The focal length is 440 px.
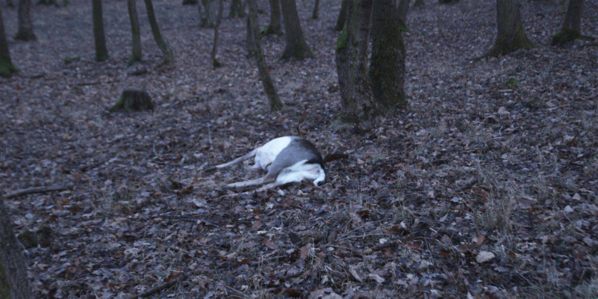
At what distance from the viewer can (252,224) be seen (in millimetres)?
5312

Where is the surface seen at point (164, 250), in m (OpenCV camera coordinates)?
(-1.50, 1.13, 4.89)

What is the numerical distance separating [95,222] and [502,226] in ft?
16.0

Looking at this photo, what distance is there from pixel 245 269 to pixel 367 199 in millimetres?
1821

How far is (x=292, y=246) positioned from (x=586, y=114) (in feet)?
17.0

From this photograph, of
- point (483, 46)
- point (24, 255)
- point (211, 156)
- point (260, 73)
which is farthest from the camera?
point (483, 46)

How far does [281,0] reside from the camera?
15500 millimetres

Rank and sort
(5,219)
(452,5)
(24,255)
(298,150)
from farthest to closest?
(452,5), (298,150), (24,255), (5,219)

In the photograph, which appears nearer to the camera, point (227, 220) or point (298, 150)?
point (227, 220)

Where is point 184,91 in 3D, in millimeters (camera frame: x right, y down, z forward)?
(-3354, -1718, 12930)

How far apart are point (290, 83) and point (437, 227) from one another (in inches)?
327

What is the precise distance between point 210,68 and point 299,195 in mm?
10565

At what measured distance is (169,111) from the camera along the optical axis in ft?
37.3

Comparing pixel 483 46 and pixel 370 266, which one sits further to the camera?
pixel 483 46

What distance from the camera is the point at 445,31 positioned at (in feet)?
52.9

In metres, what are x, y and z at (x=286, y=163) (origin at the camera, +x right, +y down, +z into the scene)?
(-0.19, 0.22, 6.65)

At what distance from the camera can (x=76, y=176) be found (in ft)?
24.1

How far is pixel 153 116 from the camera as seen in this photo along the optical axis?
1101 centimetres

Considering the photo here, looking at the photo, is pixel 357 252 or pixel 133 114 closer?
pixel 357 252

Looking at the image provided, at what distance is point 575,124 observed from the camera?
652 cm

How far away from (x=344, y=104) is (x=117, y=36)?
708 inches

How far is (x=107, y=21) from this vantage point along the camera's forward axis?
26.4 m

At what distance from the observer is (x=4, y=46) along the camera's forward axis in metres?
15.5
